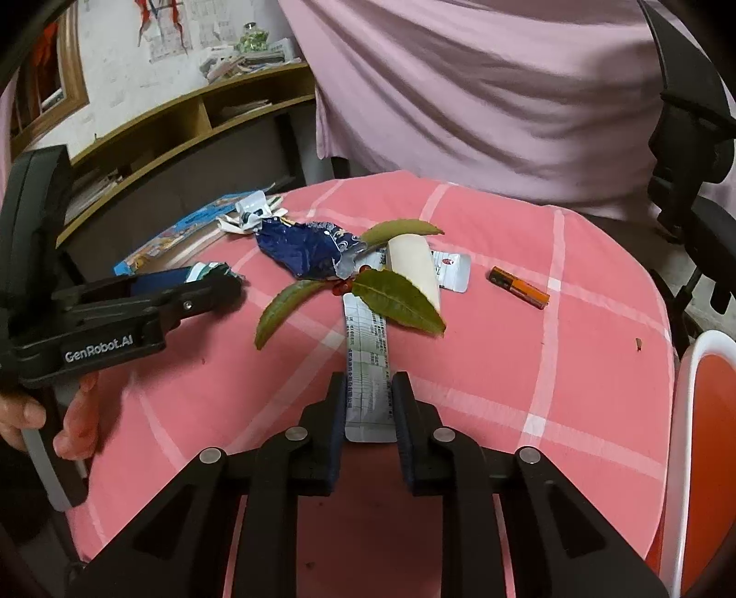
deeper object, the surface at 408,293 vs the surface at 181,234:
The surface at 181,234.
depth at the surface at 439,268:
16.3 cm.
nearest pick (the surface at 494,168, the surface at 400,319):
The surface at 400,319.
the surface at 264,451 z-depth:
6.7 cm.
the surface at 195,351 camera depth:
14.3 cm.
